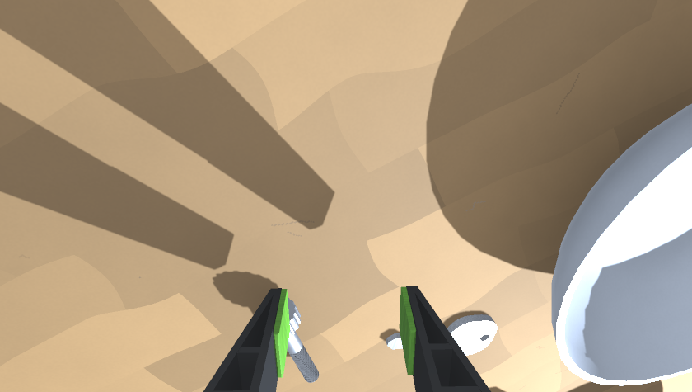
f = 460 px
Q1. Depth reading at the bolt located at <298, 347>? Use millimeters. Number only.
A1. 164

Q2. Range to pixel <4, 328>? Use millimeters. Number only.
A2. 141

Q3. Say how far the bolt located at <298, 347> is from the key located at <465, 333>. Use millimeters. Number only.
A3. 74

Q4. Give me the depth of the key located at <465, 333>. Use millimeters. Number only.
A4. 194

Q5. Given pixel <511, 318> and pixel <182, 40>, return the one closer to the camera.
A5. pixel <182, 40>

Q6. Estimate the real-world distance between pixel <511, 318> and pixel <554, 25>. Use millimeters. Number only.
A6. 127

Q7. Does pixel <315, 81> lie beyond 90 mm of the camera? Yes or no?
A7. yes

